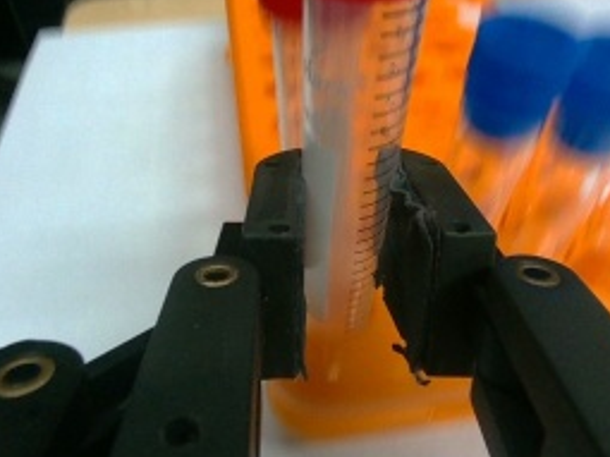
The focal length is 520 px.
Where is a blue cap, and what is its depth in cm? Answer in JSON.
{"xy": [522, 58], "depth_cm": 7.6}
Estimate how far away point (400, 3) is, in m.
0.056
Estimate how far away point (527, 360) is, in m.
0.060
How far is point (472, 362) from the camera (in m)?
0.081
